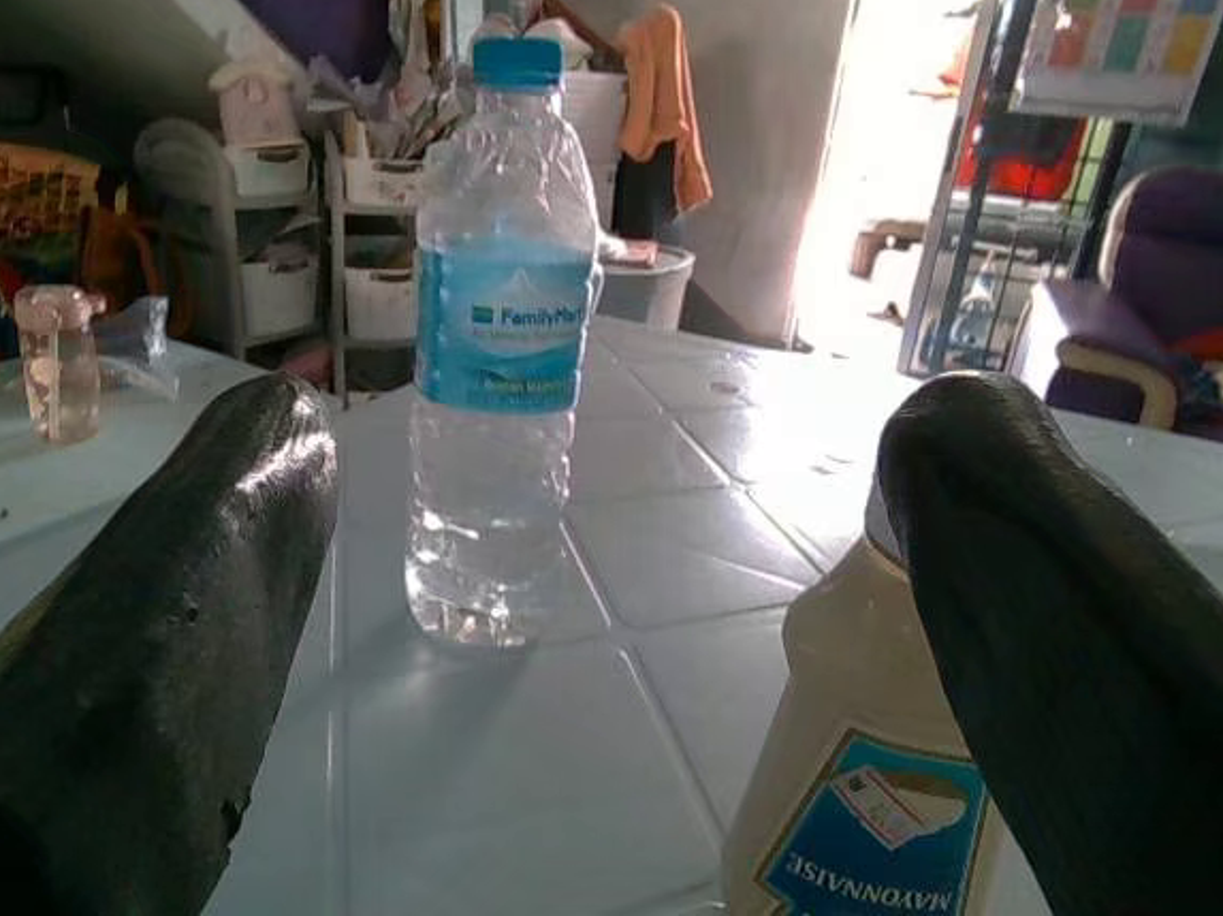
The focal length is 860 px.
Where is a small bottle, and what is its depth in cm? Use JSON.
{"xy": [60, 370], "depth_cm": 102.3}
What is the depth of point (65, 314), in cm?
101.2
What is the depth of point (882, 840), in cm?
16.8
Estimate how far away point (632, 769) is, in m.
0.272
